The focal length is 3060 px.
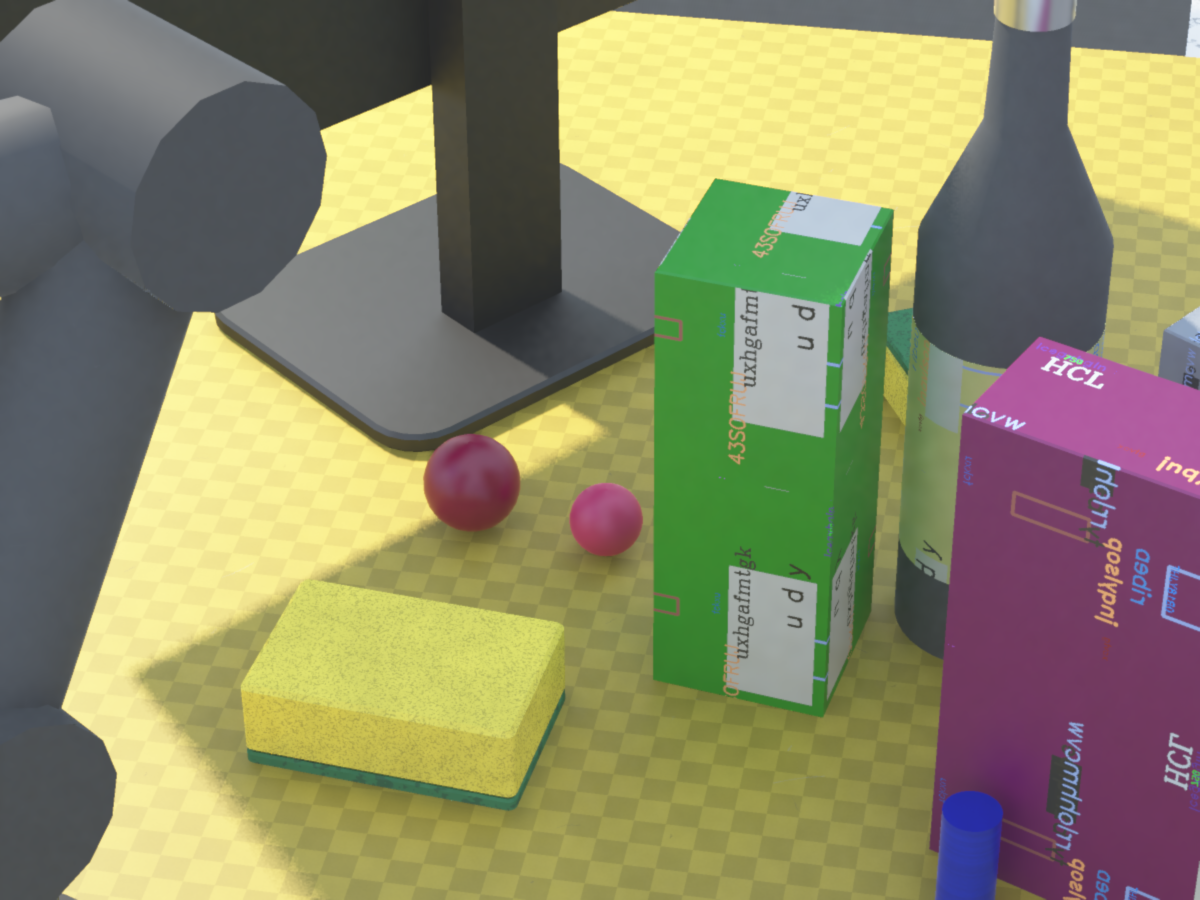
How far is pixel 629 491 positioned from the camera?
4.352 ft

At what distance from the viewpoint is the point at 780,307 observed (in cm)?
113.7

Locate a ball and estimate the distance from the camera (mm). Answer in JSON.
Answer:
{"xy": [606, 519], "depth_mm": 1312}

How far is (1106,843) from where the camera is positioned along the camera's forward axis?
44.26 inches

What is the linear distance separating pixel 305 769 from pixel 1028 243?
0.352 metres

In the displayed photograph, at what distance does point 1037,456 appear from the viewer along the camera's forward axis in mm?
1051

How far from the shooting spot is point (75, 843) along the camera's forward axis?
40.18 inches

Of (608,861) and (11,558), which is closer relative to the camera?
(11,558)

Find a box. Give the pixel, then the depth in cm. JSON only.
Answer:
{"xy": [768, 442], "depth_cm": 117.4}

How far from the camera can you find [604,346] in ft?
4.752

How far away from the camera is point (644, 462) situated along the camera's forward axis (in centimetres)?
138.9

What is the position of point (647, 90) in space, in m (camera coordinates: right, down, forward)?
(0.026, -0.196, 1.671)

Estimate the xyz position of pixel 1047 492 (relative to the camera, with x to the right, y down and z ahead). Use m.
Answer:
(0.154, 0.015, 1.056)

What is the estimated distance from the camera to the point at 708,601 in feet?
4.033

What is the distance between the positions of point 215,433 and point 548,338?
0.165 metres

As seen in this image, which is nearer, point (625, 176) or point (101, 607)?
point (101, 607)

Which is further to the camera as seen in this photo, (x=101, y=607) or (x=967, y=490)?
(x=101, y=607)

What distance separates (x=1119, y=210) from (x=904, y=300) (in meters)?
0.143

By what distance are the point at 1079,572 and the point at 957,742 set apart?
106 mm
